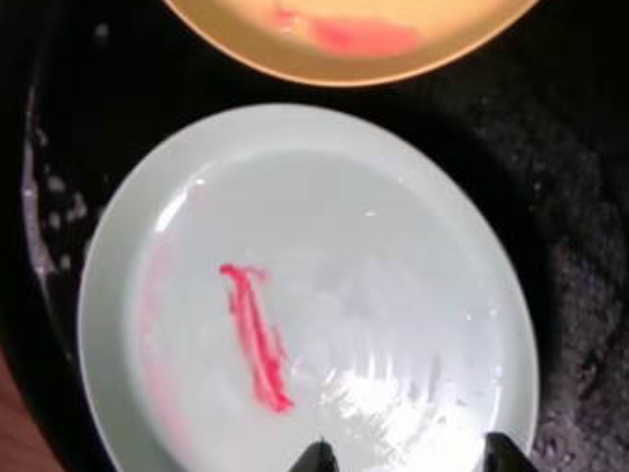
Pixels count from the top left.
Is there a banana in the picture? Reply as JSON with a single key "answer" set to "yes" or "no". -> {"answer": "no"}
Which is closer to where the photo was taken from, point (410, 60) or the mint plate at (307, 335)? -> Point (410, 60)
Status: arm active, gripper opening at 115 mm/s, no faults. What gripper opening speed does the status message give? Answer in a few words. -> 115 mm/s
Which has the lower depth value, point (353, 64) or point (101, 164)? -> Point (353, 64)
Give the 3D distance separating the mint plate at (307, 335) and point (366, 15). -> 4.6 inches
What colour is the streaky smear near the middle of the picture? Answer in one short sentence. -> The smear is reddish pink.
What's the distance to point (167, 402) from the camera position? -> 10.5 inches
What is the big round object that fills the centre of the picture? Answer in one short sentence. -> It is a pale, shiny plate.
